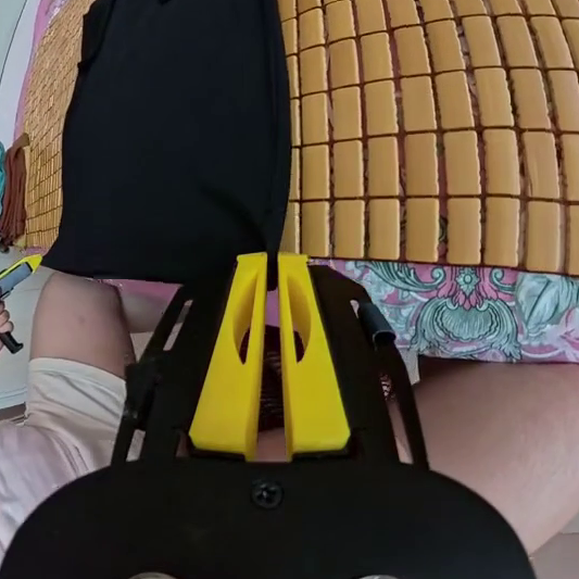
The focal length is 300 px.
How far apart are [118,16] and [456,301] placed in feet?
1.720

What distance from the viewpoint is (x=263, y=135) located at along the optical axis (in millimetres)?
201

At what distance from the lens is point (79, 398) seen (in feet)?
1.181

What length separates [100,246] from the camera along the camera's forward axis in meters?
0.307

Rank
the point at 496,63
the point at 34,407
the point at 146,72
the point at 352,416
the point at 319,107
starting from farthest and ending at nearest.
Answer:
the point at 34,407 → the point at 146,72 → the point at 319,107 → the point at 496,63 → the point at 352,416

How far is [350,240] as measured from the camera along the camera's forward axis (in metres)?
0.188

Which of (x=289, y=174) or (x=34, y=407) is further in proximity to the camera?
(x=34, y=407)

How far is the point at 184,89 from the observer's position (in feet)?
0.749

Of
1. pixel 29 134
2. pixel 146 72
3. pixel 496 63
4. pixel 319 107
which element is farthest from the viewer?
pixel 29 134

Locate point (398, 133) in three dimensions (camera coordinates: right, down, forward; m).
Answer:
(0.068, -0.092, 0.162)

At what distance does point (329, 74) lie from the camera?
0.176 meters

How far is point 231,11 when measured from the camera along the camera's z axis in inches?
7.61

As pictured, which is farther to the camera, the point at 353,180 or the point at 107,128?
the point at 107,128

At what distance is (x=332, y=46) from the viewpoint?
0.554 ft

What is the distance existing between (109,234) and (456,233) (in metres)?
0.330

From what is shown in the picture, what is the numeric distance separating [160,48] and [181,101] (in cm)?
9.0

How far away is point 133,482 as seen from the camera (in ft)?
0.150

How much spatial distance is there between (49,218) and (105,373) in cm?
35.1

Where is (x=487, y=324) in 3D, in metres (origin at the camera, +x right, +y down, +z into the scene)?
(0.118, 0.023, 0.162)

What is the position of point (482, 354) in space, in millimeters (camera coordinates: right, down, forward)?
(123, 44, 172)

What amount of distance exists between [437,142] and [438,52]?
0.060 m

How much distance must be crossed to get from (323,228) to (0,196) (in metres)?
0.865

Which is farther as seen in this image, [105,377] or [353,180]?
[105,377]
